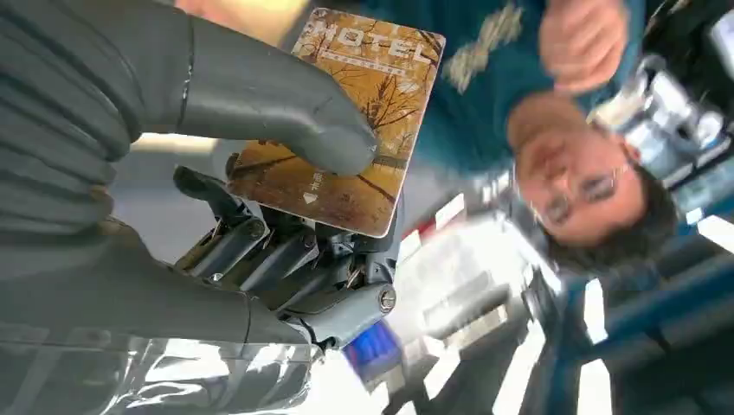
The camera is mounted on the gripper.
Which is farther from the spot the photo was taken from, the surface at [714, 89] or the surface at [627, 307]?
the surface at [627, 307]

Seen from the camera, which is farther off, the surface at [717, 288] or the surface at [696, 396]?
the surface at [717, 288]

which one closer to camera, the surface at [566, 349] or the surface at [678, 380]?
the surface at [678, 380]

Checking: how far is the surface at [684, 258] from my camera right now? (in feet) Roughly is fine.
11 ft

